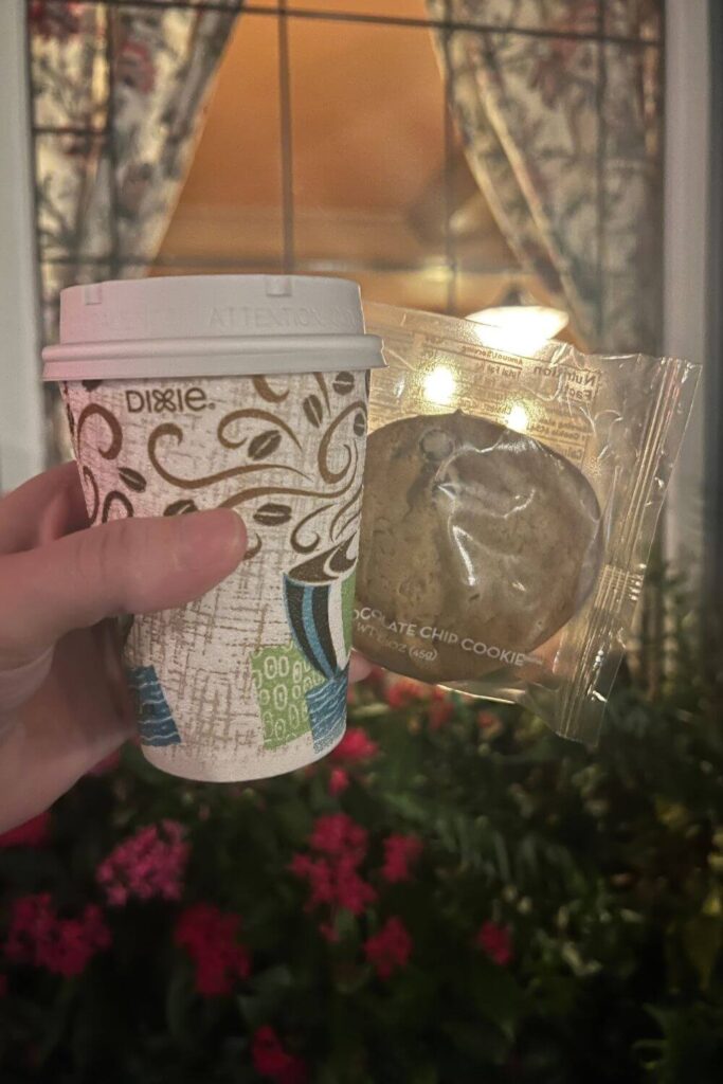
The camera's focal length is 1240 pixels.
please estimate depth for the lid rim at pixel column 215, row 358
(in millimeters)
288 mm
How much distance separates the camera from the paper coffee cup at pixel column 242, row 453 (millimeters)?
299 mm
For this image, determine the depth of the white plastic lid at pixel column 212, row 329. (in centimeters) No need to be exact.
29 cm
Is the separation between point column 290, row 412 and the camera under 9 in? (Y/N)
N
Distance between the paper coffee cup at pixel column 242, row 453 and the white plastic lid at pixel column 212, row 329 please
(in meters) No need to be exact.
0.03 m
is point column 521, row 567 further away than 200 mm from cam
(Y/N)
Y
